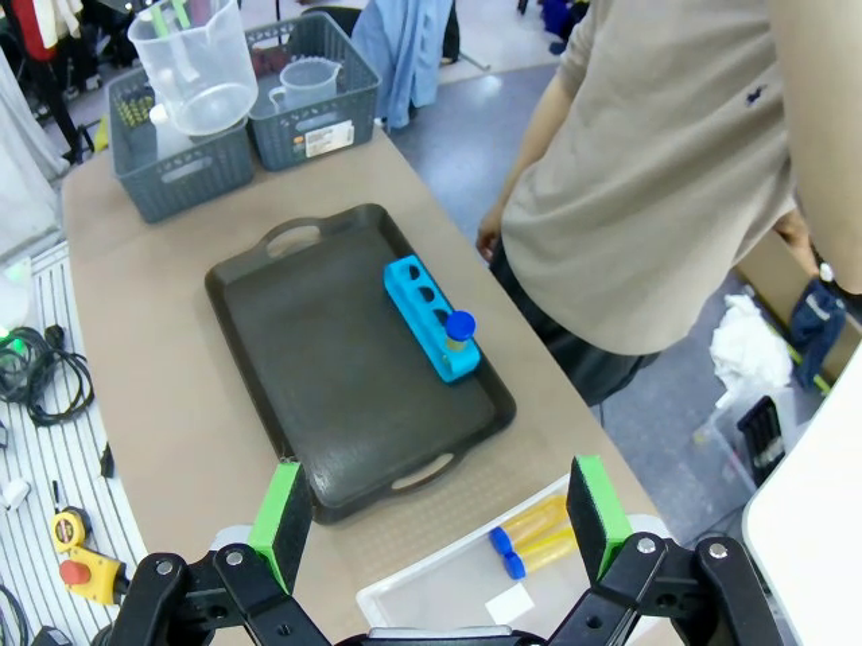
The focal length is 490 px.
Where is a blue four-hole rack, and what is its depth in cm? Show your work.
Location: (426, 314)
Edge pixels: (401, 258), (471, 372)
Size in pixels = √((471 − 401)² + (372 − 258)²) = 134 px
Actual size ≈ 17.5 cm
Distance from the camera = focal length × actual size / size in pixels = 490 × 17.5 / 134 = 64.0 cm
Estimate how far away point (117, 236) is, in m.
0.684
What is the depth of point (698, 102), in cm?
38.7
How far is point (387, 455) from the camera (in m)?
0.580
